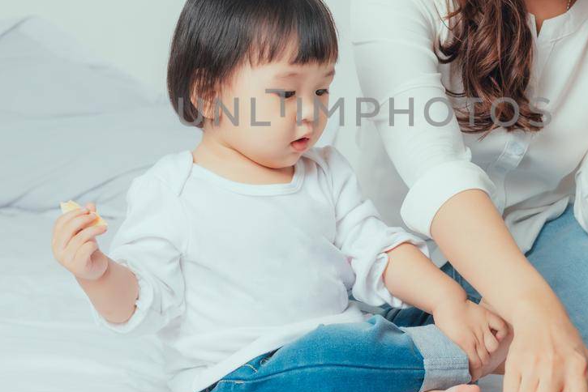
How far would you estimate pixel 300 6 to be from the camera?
113cm

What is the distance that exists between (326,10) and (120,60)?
141 centimetres

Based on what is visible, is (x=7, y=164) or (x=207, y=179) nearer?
(x=207, y=179)

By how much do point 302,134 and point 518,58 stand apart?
316mm

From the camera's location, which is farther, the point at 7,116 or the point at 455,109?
the point at 7,116

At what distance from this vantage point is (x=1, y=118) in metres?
2.34

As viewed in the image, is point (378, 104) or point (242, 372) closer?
point (242, 372)

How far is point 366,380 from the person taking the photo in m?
1.02

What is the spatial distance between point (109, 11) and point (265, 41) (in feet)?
4.76

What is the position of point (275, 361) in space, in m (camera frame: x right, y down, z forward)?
(-0.02, 0.15, 1.02)

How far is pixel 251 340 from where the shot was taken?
3.69ft

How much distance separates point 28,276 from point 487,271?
0.87 meters

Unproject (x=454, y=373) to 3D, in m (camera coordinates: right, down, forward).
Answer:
(0.15, 0.17, 1.09)

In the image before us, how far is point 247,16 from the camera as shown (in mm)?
1119

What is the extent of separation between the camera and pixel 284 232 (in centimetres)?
116

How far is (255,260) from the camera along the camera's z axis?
1.14 meters

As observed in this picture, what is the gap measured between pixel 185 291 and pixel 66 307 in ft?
1.32

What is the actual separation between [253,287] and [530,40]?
0.46 meters

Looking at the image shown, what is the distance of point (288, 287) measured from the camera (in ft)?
3.76

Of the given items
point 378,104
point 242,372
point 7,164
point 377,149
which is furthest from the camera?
point 7,164

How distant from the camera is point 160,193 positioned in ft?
3.80

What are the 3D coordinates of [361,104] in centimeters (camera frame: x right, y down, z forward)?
(14, -18, 227)

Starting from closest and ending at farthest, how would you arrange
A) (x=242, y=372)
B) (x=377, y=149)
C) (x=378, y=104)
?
(x=242, y=372) → (x=378, y=104) → (x=377, y=149)
